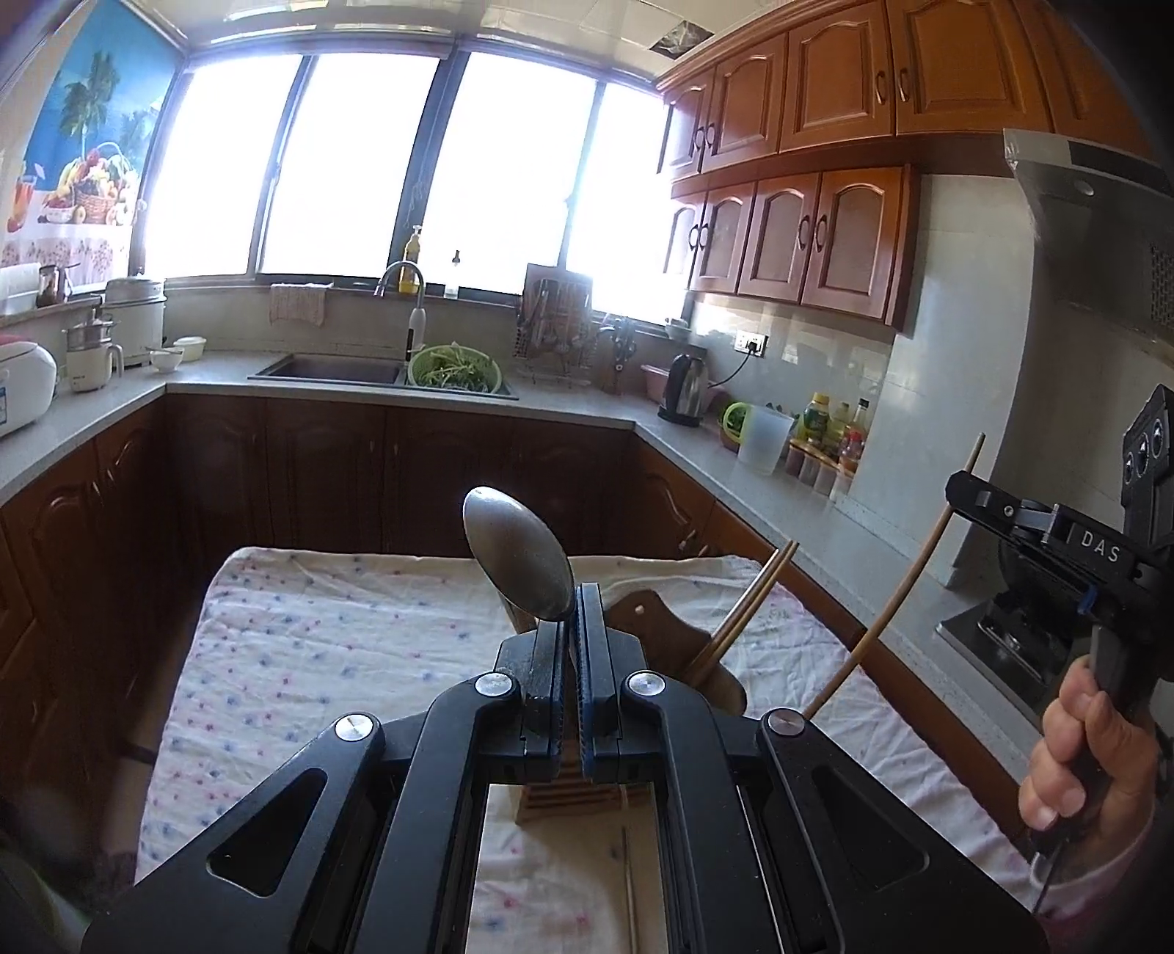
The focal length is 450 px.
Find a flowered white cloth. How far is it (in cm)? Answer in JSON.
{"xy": [299, 641], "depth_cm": 38.0}
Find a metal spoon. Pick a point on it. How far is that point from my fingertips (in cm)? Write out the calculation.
Where the fingertips would meet: pixel (563, 599), depth ≈ 13.1 cm
Metal spoon: pixel (515, 548), depth ≈ 9.9 cm
Ahead = object depth - fingertip depth = 9.9 - 13.1 = -3.2 cm
Right of the fingertips ≈ -1.1 cm
Down from the fingertips ≈ -2.0 cm
Straight-line distance = √(ahead² + right² + down²) = √((-3.2)² + (-1.1)² + (-2.0)²) = 3.9 cm
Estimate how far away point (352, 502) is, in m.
1.201
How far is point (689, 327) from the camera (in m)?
2.044
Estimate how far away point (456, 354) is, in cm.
142.3
